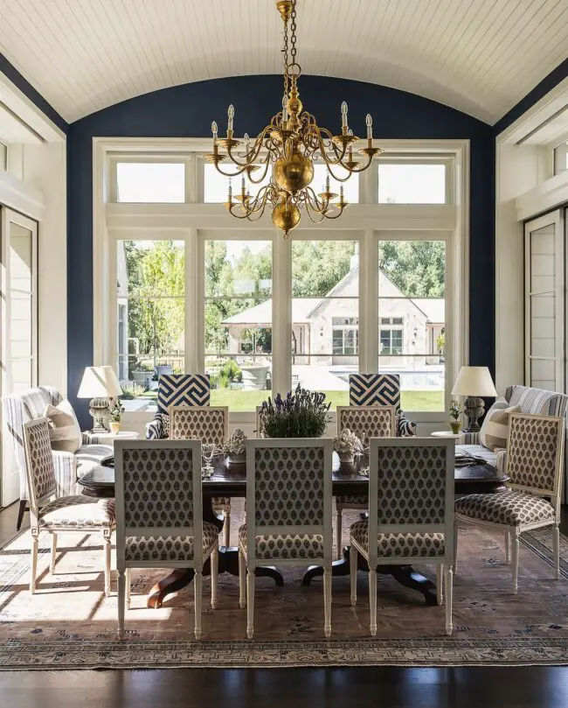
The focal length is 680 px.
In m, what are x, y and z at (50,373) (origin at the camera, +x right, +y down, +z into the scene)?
(-2.31, 0.19, 6.68)

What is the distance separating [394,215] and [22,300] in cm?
377

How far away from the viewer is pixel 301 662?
10.1 ft

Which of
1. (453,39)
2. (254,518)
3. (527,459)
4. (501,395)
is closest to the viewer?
(254,518)

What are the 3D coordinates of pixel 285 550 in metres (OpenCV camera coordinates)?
(0.01, 0.96, 3.32)

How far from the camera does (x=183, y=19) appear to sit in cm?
549

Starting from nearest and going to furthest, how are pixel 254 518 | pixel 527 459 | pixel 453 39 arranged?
pixel 254 518 < pixel 527 459 < pixel 453 39

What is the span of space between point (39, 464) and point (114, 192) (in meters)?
3.83

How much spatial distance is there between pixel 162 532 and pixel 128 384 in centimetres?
402

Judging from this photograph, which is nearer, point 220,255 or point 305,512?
point 305,512

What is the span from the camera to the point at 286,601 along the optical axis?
12.5 ft

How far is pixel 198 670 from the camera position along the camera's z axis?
119 inches

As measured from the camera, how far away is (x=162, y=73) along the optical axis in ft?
21.3

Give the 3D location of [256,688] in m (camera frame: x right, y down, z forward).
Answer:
(-0.12, 1.41, 2.86)

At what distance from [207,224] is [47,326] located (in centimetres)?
190

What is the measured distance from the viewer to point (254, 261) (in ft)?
23.3

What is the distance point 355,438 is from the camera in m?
3.97

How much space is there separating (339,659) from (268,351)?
14.1ft

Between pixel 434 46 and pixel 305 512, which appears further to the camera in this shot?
pixel 434 46

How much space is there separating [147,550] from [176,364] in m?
3.94

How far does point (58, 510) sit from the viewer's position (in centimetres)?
397

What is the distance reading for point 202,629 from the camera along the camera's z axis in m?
3.43

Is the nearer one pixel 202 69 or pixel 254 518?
pixel 254 518
